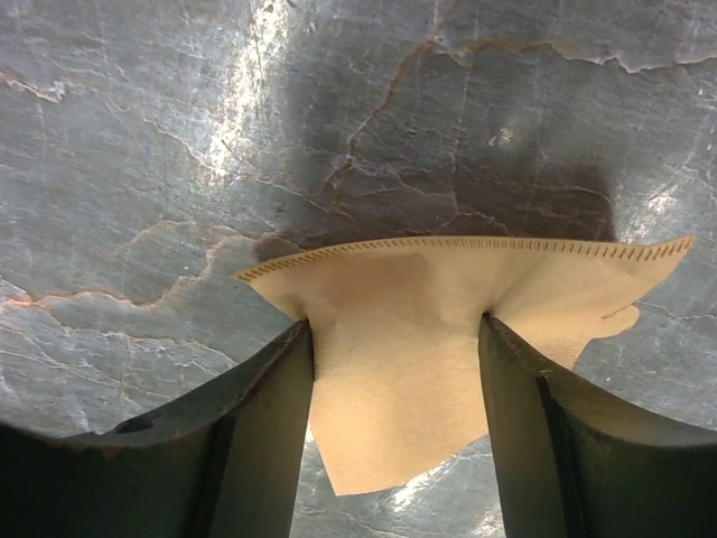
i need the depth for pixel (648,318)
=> 14.4 cm
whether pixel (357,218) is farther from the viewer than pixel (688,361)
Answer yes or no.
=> No
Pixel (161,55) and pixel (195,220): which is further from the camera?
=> Pixel (195,220)
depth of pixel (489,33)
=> 10.7 cm
